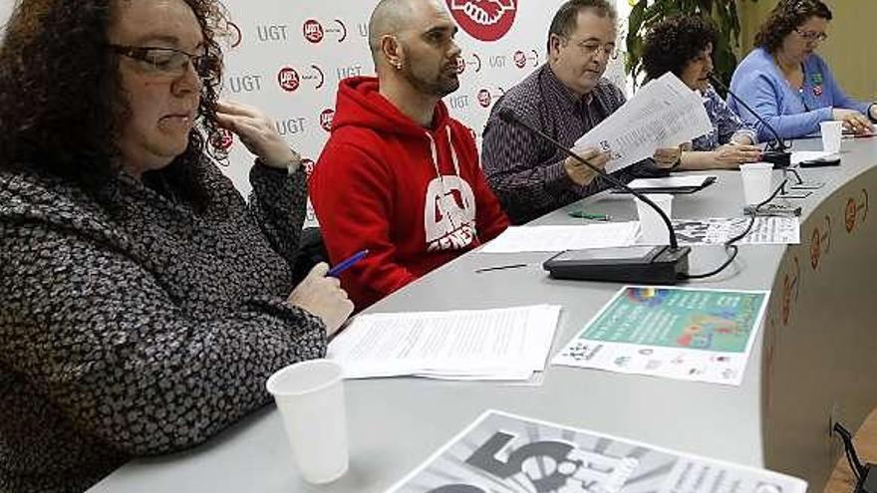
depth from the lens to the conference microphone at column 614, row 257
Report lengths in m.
1.26 m or so.

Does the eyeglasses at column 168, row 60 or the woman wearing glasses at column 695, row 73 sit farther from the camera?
The woman wearing glasses is further away.

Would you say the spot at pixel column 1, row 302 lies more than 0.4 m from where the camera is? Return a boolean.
True

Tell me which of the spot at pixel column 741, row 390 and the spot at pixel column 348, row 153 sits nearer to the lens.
I'd say the spot at pixel column 741, row 390.

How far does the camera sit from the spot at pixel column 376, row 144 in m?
Estimated at 1.69 m.

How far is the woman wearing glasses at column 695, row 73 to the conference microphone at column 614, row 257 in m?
1.37 m

